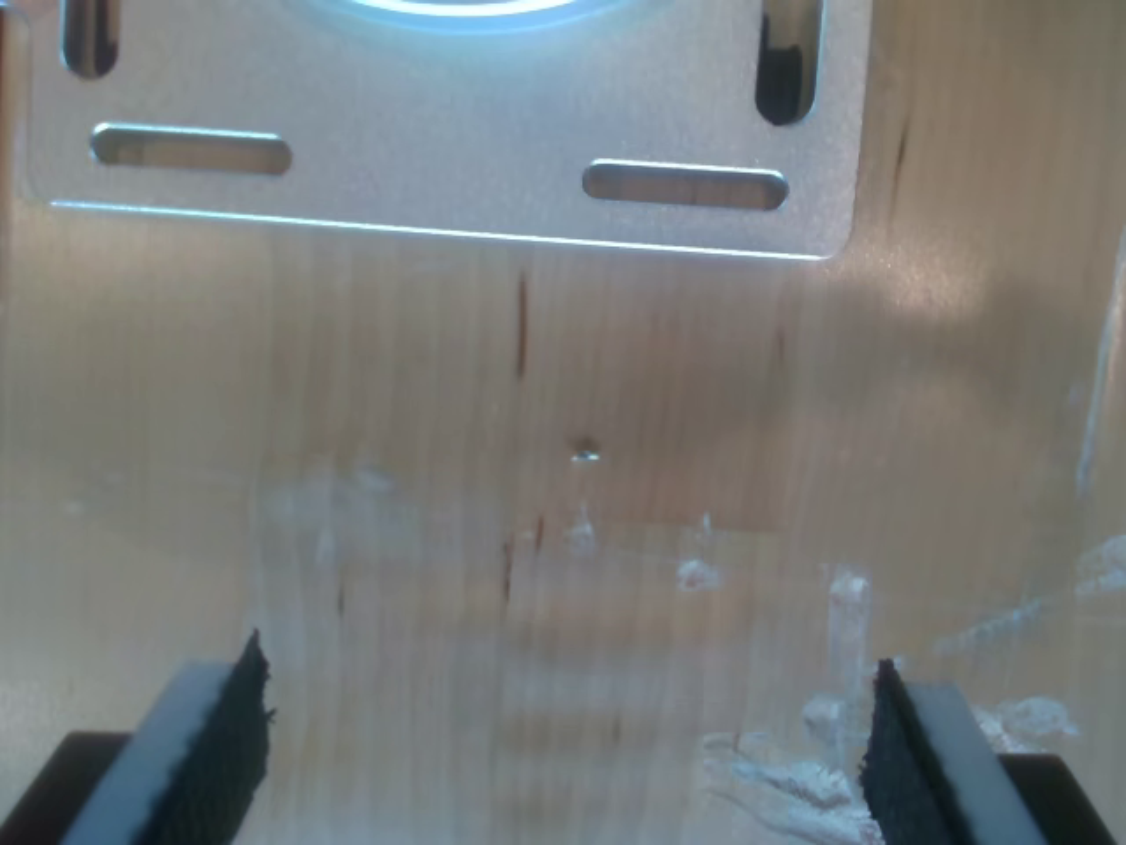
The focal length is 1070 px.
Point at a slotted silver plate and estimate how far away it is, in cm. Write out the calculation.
Position in the image: (442, 143)
Endpoints: (29, 130), (861, 130)
Span in pixels = 861 - 29 = 832 px
True span ≈ 12.9 cm
Depth = focal length * true span / span in pixels = 1070 * 12.9 / 832 = 16.6 cm
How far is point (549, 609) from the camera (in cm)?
17.8
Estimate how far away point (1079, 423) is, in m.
0.172
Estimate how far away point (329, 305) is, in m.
0.175
